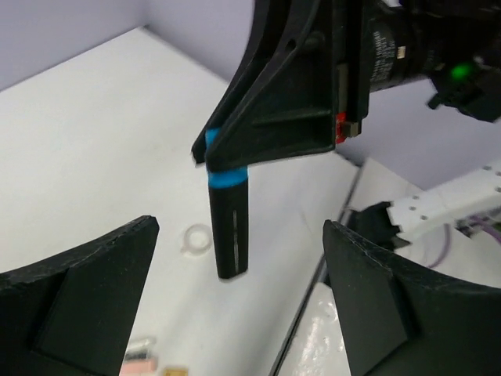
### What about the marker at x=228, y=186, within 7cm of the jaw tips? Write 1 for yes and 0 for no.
1

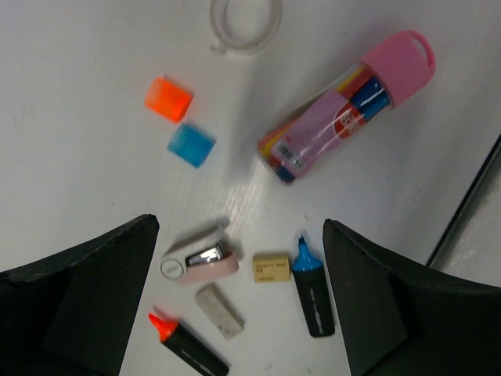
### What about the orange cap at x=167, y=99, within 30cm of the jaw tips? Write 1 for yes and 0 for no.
1

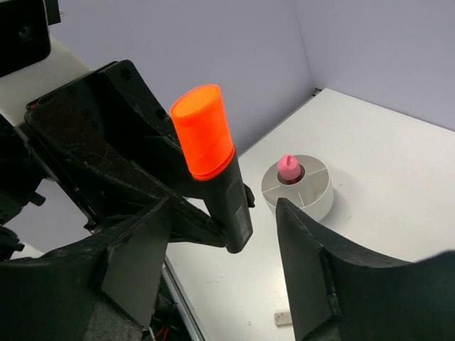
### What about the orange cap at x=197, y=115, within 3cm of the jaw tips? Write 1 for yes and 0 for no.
0

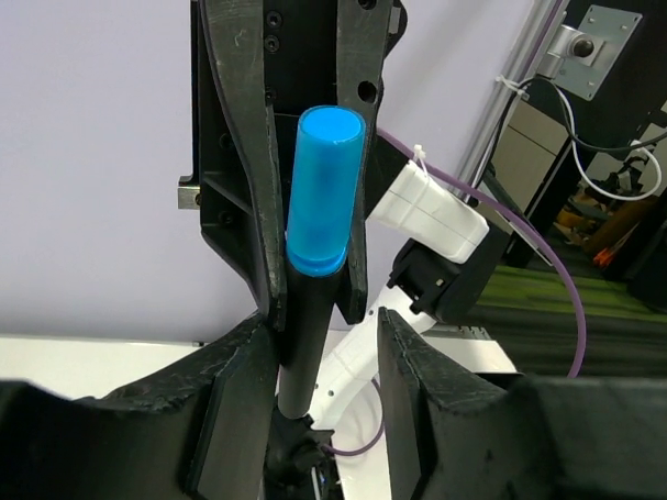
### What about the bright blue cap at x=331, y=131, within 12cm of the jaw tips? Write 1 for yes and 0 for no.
1

